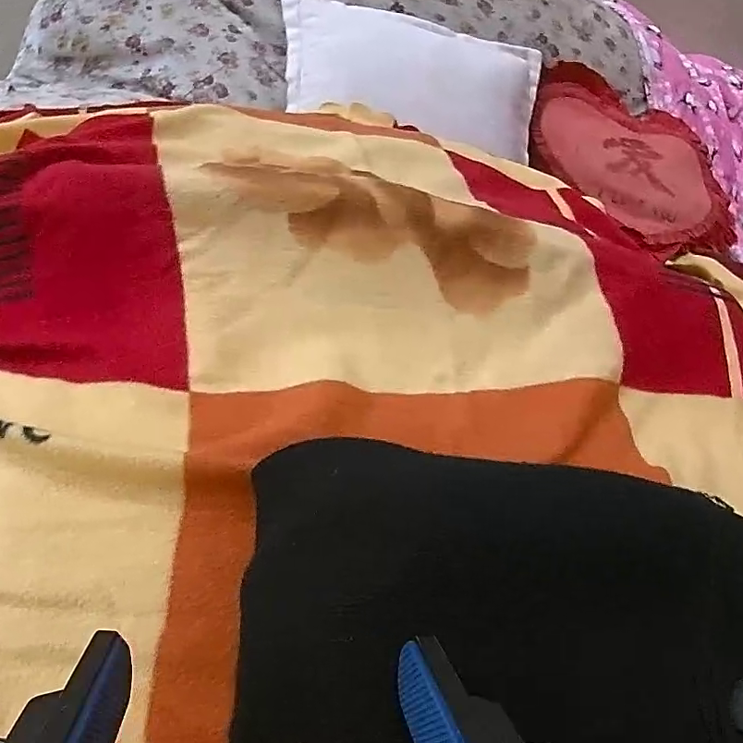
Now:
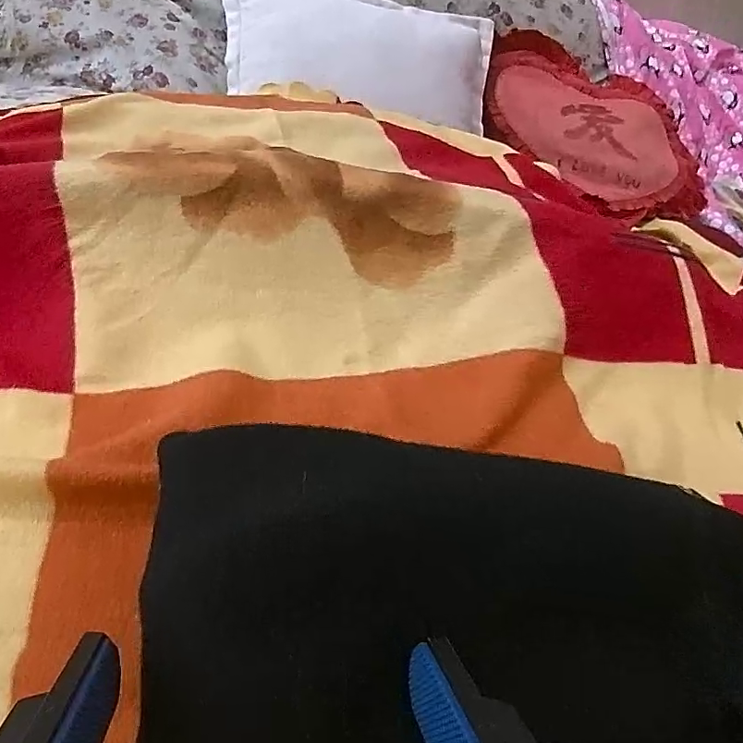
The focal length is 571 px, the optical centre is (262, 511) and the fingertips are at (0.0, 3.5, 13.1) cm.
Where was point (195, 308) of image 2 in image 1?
[302, 319]
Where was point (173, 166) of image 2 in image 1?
[282, 184]
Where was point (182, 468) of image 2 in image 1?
[306, 469]
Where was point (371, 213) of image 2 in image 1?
[457, 244]
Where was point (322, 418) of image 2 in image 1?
[416, 430]
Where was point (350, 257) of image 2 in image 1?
[439, 283]
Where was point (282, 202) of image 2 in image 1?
[380, 228]
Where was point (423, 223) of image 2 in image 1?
[502, 256]
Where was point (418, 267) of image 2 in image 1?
[496, 297]
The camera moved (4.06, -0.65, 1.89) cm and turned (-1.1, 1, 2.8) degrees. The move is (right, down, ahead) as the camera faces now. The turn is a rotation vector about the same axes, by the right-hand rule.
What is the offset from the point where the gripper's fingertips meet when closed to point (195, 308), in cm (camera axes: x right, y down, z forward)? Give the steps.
Same point in image 1: (302, 319)
Lens distortion: small
Corrected for the turn = (302, 319) rotated by (1.1, -1, -2.8) degrees = (282, 305)
Disparity in x = 282 - 195 = 87 px
Pixels from centre = 282 - 262 = 20 px
Depth = (focal length · move right - pixels from centre · move ahead) / disparity = (571 · 4.06 - 20 · 1.89) / 87 = (2318.26 - 37.8) / 87 = 2280.46 / 87 = 26.2 cm
Right of the camera ≈ -3.2 cm
Down from the camera ≈ -9.8 cm
Offset = (right, down, depth) - fingertips = (-3.2, -9.8, 26.2) - (0.0, 3.5, 13.1) = (-3.2, -13.3, 13.1) cm
Between the fingers? no
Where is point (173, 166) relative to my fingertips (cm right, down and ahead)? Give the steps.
Same point in image 1: (282, 184)
Lens distortion: too large to triangulate
Depth by eye ≈ 24.8 cm
Right of the camera ≈ -4.5 cm
Down from the camera ≈ -17.4 cm
Offset = (right, down, depth) - fingertips = (-4.5, -17.4, 24.8) - (0.0, 3.5, 13.1) = (-4.5, -20.9, 11.7) cm
Between the fingers? no
